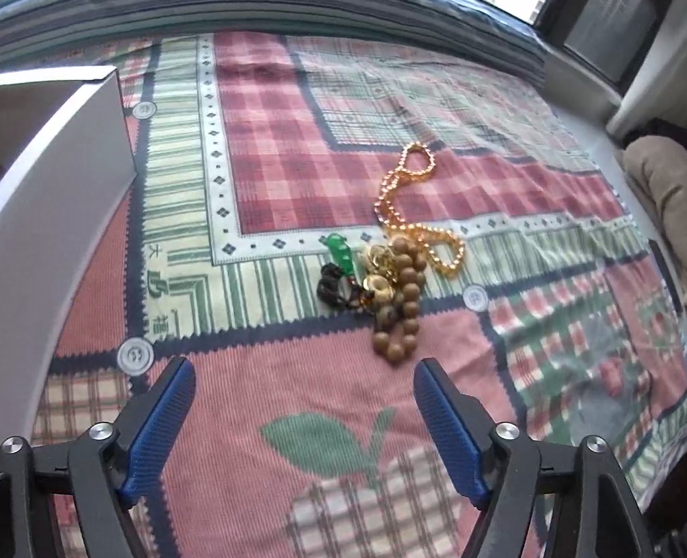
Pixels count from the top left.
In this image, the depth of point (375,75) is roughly 38 cm.
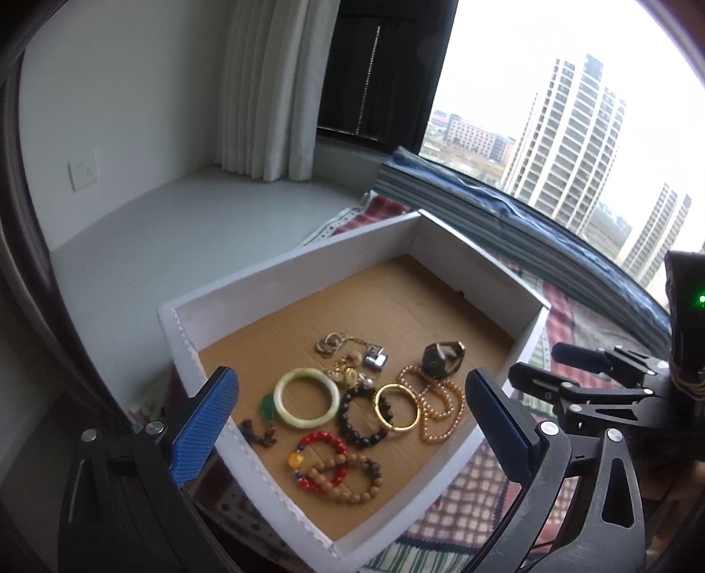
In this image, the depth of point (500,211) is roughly 62 cm.
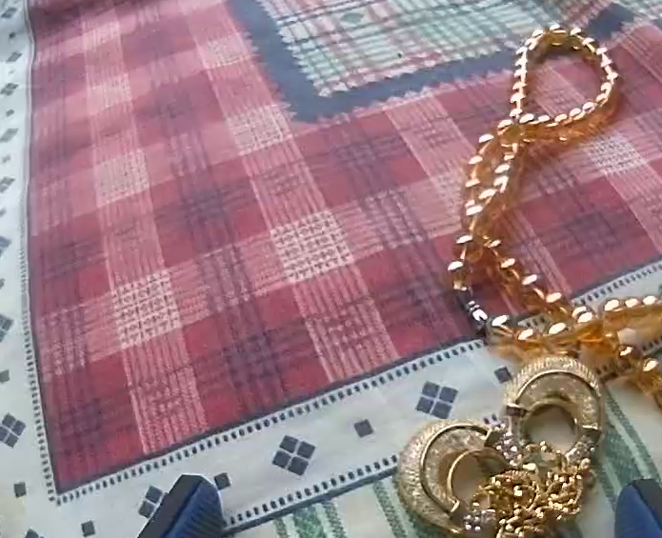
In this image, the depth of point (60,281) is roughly 16 cm.
